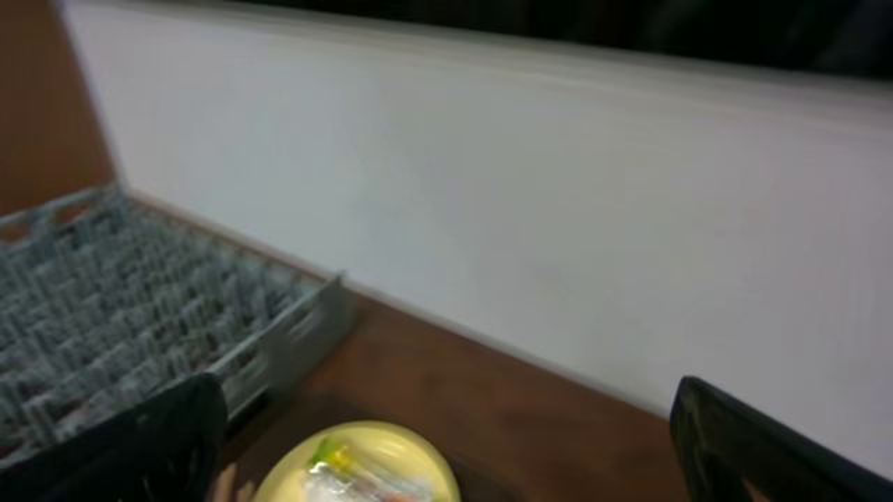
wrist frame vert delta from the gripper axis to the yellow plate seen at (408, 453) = 12.2 inches down
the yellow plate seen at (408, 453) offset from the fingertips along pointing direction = 10.2 inches
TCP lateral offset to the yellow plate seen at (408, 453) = 1.5 inches left
